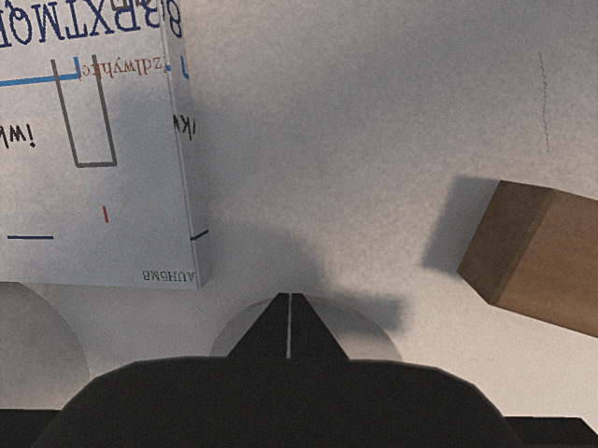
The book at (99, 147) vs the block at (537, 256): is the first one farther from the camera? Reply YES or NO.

YES

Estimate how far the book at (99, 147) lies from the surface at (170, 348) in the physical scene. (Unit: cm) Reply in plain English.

The distance from the surface at (170, 348) to the book at (99, 147) is 8.9 centimeters.

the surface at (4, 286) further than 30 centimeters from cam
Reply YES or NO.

NO

